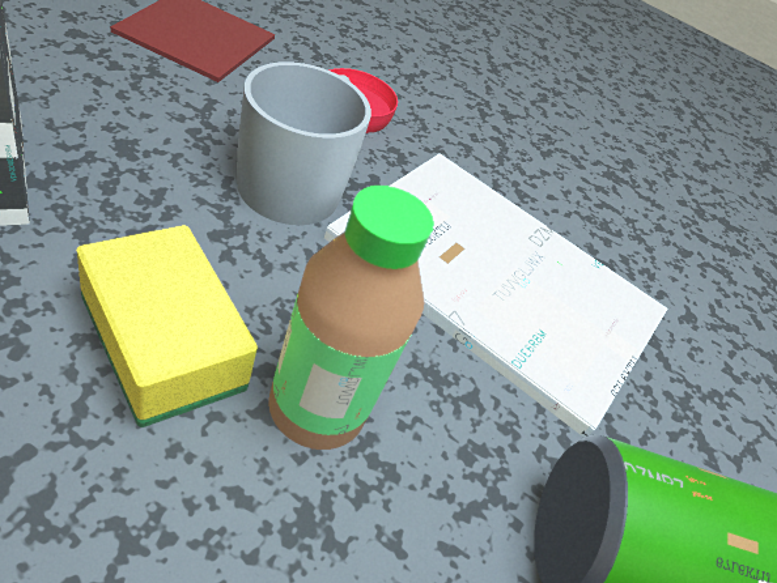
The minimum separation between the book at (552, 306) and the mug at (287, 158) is 1 cm.
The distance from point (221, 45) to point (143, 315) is 31 cm.
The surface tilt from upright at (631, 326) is 90°.
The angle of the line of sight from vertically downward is 45°.
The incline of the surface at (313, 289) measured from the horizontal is 66°.
